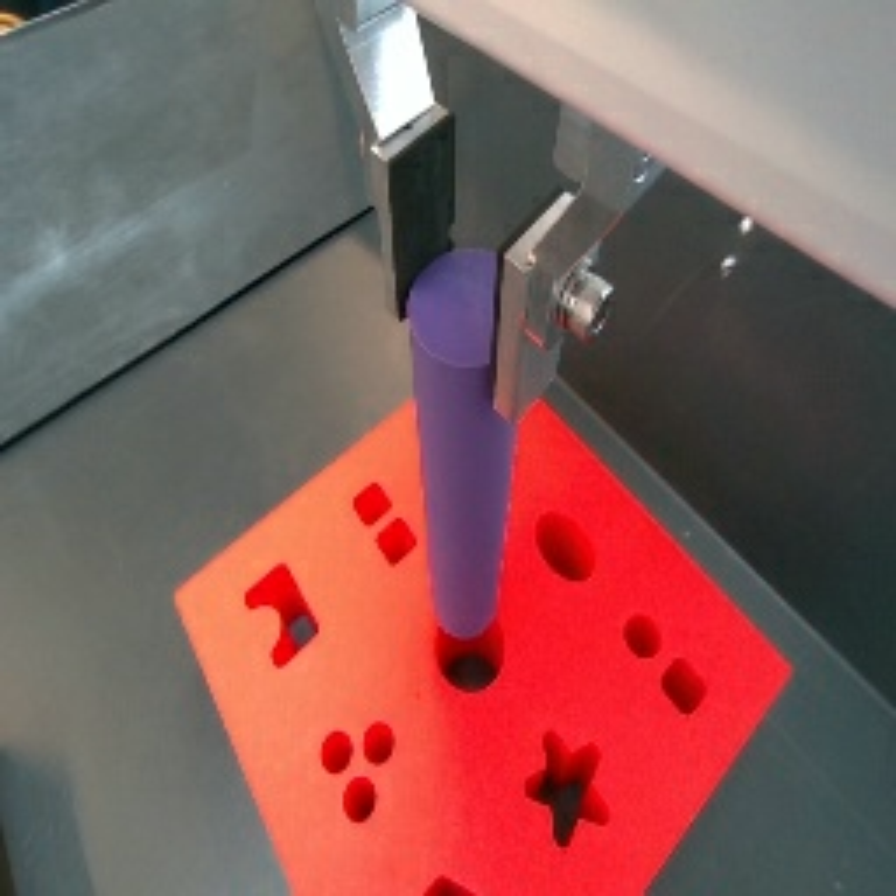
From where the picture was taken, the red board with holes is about 25.2 centimetres away.
